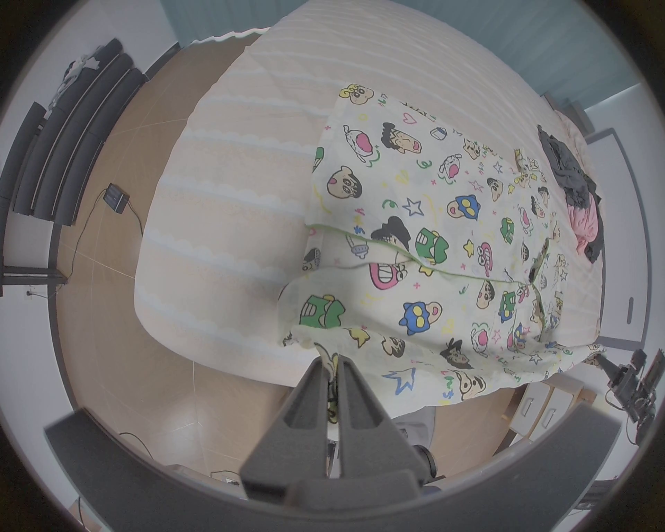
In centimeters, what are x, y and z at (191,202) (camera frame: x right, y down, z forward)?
(-17.1, -7.7, 17.8)

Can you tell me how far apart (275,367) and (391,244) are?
0.18 m

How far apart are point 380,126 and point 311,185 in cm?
13.6

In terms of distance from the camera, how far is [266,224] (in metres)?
0.19

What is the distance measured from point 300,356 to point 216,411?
2.582 ft

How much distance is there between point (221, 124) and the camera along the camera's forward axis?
7.37 inches

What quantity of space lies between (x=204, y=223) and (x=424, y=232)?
0.26 meters

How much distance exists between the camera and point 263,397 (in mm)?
581

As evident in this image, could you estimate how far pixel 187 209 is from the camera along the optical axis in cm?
17.7

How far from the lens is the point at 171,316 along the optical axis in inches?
6.72

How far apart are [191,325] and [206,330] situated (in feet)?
0.07

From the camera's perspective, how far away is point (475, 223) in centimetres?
21.0

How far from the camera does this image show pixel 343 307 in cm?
17.2

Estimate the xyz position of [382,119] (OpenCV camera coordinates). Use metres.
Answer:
(0.072, -0.205, 0.203)

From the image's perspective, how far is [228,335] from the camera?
17.5 cm

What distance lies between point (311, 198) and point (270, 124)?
130mm

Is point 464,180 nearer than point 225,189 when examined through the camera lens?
No

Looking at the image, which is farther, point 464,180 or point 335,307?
point 464,180

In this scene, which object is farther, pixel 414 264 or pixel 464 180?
pixel 464 180

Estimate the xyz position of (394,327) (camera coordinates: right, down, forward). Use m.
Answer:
(0.070, 0.069, 0.187)

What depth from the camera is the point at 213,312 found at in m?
0.17
